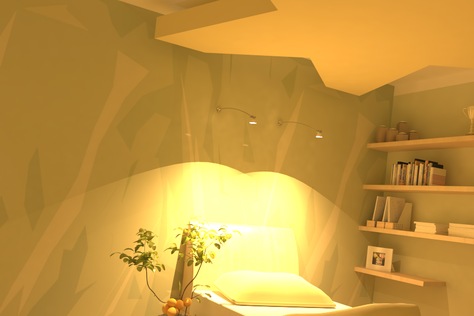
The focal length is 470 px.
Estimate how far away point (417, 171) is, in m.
4.20
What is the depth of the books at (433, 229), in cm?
403.0
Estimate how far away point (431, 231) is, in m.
4.03
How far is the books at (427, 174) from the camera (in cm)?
412.6
